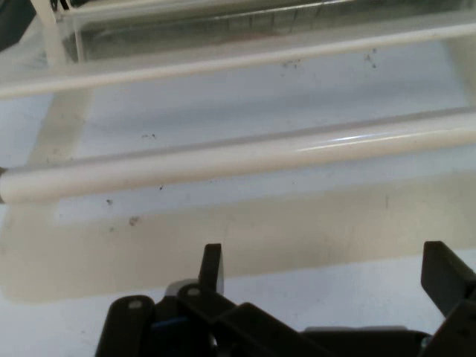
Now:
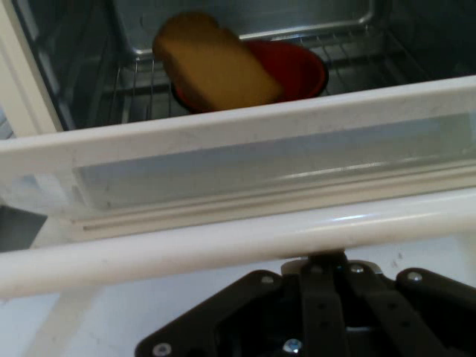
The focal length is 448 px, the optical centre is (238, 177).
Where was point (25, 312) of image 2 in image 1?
[14, 102]
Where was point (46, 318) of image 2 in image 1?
[34, 107]
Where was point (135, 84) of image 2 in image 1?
out of view
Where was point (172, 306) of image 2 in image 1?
[153, 96]
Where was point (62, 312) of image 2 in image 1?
[49, 101]
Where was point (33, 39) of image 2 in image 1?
out of view
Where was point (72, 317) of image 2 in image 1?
[59, 105]
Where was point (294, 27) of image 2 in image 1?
out of view
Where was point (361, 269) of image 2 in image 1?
on the gripper
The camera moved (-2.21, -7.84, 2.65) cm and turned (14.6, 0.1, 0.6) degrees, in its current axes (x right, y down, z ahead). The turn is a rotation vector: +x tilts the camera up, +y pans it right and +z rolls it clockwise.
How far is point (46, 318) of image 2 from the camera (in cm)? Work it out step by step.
In image 1: (34, 107)
Lens distortion: small
With the camera's turn undone = (34, 107) rotated by (-14.6, -0.1, -0.6) degrees = (34, 224)
Shift in y = 224 - 318 = -94 px
Pixels from centre = 224 - 177 = 47 px
Depth = (focal length · move down - pixels from centre · move ahead) / shift = (448 · (-7.84) - 47 · 2.65) / (-94) = (-3512.32 - 124.55) / (-94) = -3636.87 / (-94) = 38.7 cm
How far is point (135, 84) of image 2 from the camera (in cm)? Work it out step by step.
In image 1: out of view, so can't triangulate
Depth by eye ≈ 63.2 cm
